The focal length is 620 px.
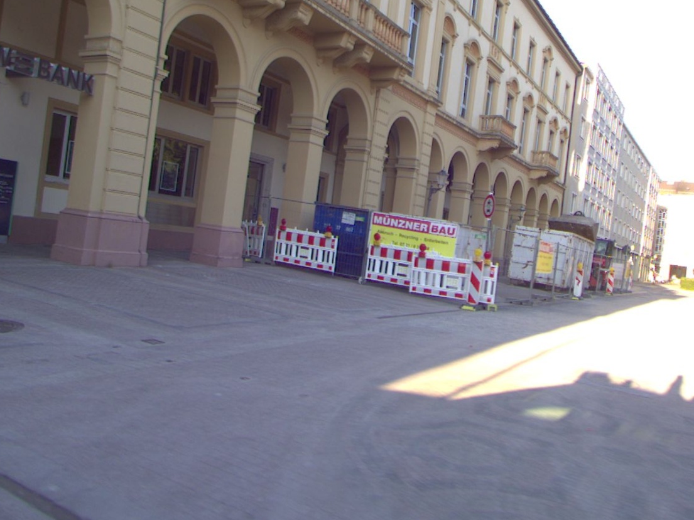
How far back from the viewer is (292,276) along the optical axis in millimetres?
15606

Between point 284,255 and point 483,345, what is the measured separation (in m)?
10.4

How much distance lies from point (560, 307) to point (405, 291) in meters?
5.02

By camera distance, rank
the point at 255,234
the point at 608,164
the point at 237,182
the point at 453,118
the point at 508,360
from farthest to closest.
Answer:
1. the point at 608,164
2. the point at 453,118
3. the point at 255,234
4. the point at 237,182
5. the point at 508,360

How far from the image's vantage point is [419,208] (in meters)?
25.2

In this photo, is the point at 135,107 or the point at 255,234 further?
the point at 255,234

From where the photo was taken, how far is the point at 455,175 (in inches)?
1236

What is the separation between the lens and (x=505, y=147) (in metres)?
33.0

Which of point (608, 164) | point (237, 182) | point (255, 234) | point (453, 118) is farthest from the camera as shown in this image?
point (608, 164)

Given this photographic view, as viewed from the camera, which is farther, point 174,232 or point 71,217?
point 174,232

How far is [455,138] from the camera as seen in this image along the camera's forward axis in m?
29.1

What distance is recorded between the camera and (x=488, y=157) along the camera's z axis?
3297 centimetres

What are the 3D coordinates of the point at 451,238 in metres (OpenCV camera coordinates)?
(2.68, -0.53, 15.70)

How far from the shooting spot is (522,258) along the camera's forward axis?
27.3 meters

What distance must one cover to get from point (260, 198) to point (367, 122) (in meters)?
5.10

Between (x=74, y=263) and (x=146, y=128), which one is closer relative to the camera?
(x=74, y=263)

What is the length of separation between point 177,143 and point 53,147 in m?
3.88

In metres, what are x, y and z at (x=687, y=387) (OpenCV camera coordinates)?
(4.14, 1.49, 7.39)

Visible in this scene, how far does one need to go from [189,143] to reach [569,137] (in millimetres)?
35614

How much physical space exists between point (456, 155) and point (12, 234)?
2088cm

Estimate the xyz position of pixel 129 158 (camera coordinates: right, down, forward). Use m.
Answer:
(-4.62, -2.10, 13.34)

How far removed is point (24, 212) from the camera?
16.0 meters

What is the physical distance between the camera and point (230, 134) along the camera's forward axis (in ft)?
52.6
